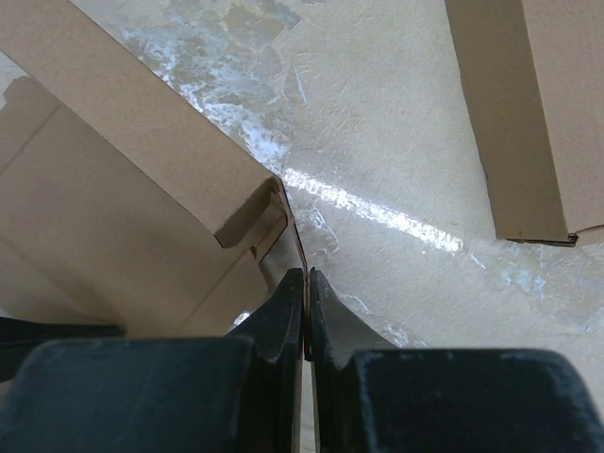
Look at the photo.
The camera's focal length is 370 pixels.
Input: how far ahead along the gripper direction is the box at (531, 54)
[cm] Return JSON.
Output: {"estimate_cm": 7.3}
